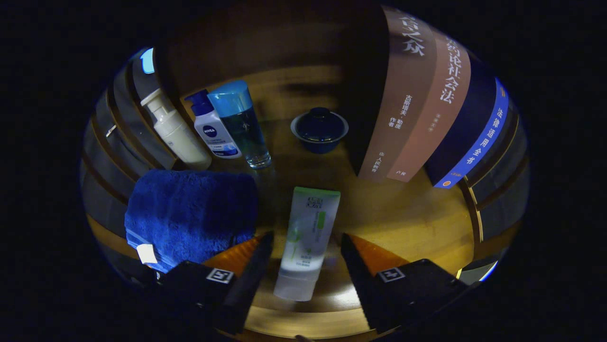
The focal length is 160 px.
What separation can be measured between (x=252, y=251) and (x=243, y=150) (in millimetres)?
132

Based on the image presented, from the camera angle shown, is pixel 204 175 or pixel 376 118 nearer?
pixel 376 118

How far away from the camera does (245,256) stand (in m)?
0.095

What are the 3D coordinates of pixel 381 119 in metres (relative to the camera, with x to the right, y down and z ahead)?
(0.062, -0.055, 0.110)

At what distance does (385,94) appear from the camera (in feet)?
0.286

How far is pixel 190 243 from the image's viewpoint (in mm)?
95

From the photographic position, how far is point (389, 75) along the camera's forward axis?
0.072 metres

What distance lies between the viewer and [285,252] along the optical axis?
0.466ft

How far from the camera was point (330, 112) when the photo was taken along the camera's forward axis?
19.4 centimetres

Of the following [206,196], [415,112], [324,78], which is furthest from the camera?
[324,78]

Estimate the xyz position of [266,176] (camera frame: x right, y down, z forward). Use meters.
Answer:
(-0.056, -0.001, 0.207)

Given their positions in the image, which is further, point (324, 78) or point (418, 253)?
point (324, 78)

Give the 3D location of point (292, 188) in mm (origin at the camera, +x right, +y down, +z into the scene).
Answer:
(-19, 16, 194)

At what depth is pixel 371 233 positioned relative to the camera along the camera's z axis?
0.153 metres

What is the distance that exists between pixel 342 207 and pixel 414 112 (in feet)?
0.452

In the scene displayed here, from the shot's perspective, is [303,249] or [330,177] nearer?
[303,249]

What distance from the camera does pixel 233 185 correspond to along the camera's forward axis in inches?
5.51

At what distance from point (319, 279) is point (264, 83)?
31.9cm

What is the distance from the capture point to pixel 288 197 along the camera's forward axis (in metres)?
0.187

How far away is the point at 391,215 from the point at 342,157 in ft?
0.371

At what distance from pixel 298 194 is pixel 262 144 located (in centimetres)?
8.4

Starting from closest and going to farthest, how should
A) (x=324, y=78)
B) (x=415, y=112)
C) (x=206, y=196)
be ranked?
(x=415, y=112), (x=206, y=196), (x=324, y=78)

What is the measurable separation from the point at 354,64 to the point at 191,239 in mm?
319
